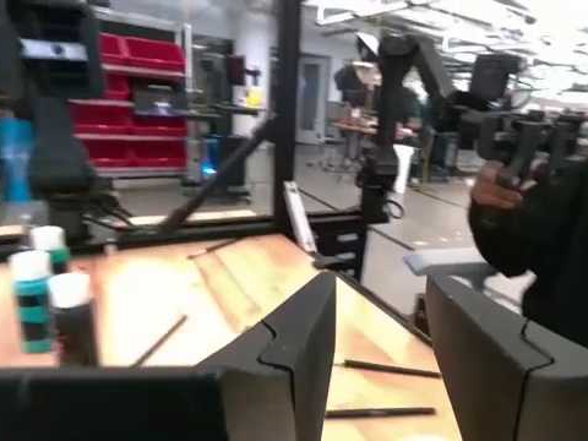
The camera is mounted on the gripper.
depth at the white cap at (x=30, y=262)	38.0 centimetres
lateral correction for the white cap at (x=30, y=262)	Left
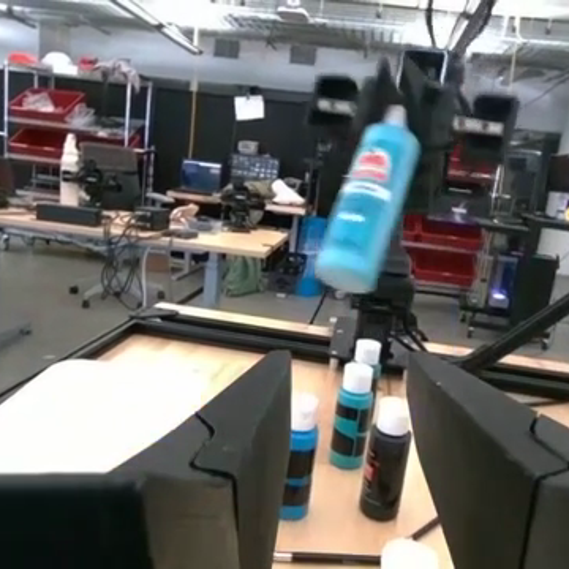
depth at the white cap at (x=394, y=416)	40.9 centimetres
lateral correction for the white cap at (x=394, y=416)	Right
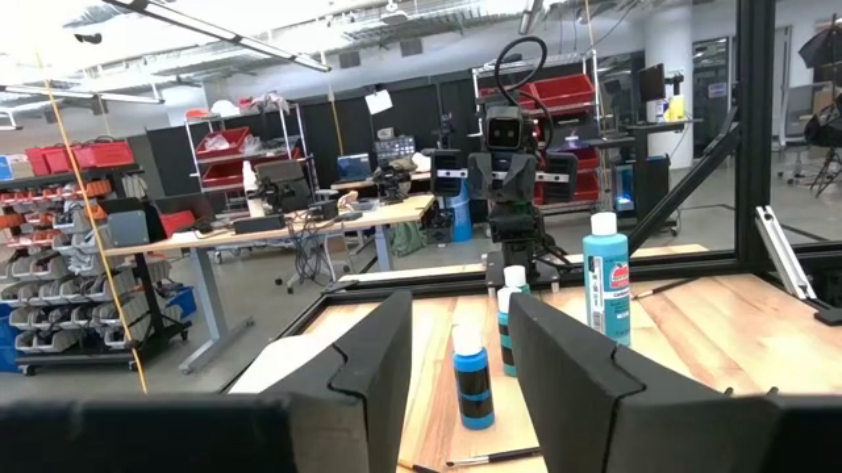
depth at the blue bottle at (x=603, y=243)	44.2 centimetres
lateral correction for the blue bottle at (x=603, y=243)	Right
